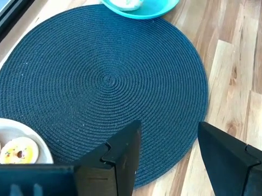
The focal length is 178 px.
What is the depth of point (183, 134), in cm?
31.7
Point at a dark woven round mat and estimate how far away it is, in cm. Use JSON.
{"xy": [102, 81], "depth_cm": 33.2}
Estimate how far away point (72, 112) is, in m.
0.305
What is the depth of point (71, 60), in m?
0.339
